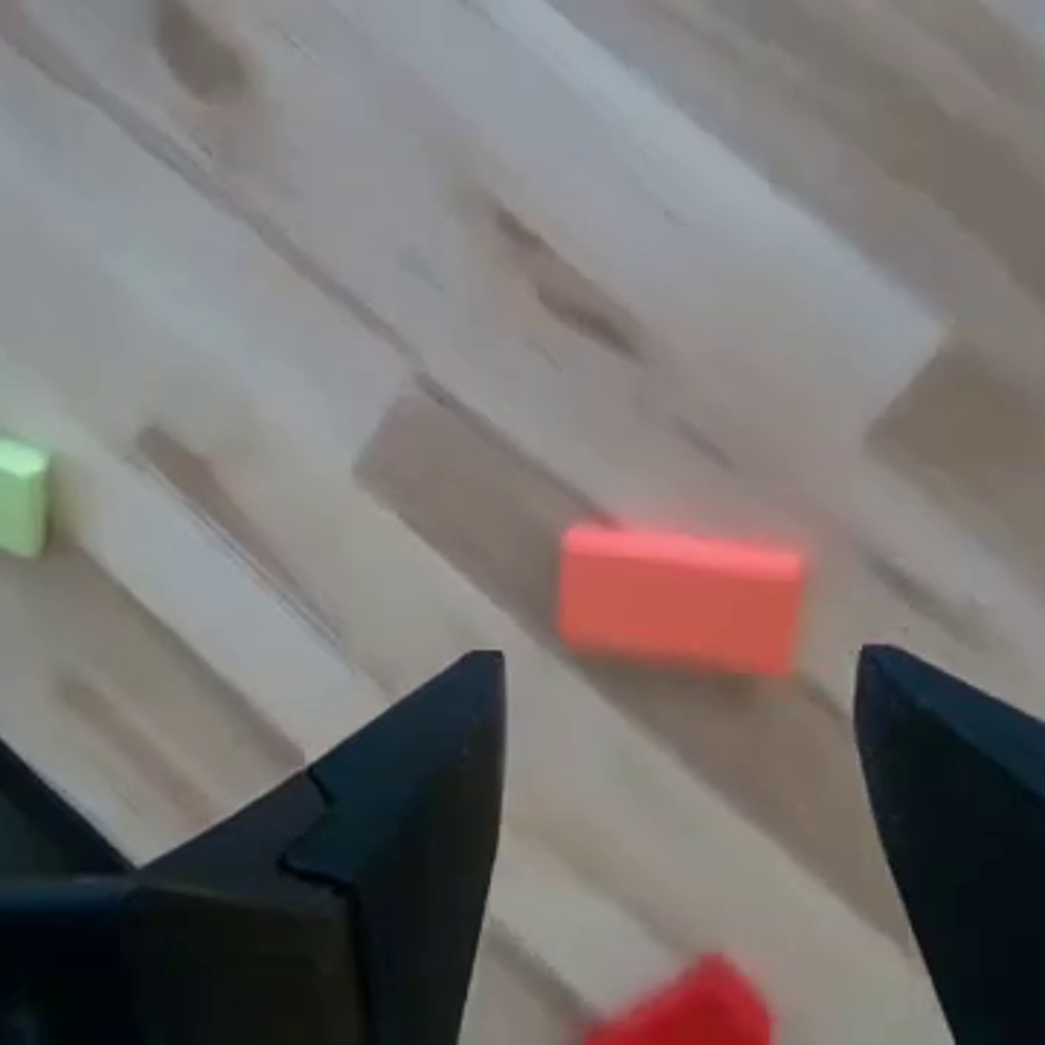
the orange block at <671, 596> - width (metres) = 0.032
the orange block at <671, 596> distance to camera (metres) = 0.235
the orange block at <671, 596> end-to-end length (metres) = 0.060
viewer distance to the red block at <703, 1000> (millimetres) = 279
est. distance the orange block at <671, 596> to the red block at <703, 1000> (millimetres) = 132
